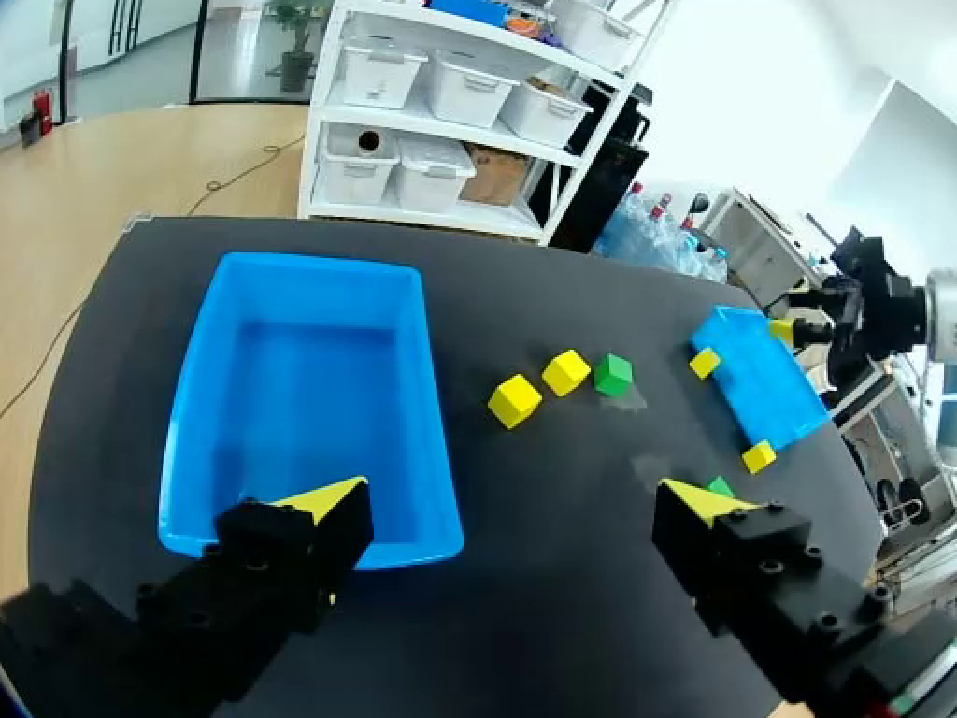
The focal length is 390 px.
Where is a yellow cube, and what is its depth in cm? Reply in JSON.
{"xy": [516, 399], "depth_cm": 32.9}
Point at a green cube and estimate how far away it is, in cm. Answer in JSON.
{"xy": [612, 378], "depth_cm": 38.8}
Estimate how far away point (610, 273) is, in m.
0.600
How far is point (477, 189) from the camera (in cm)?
171.5
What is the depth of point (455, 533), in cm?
19.2
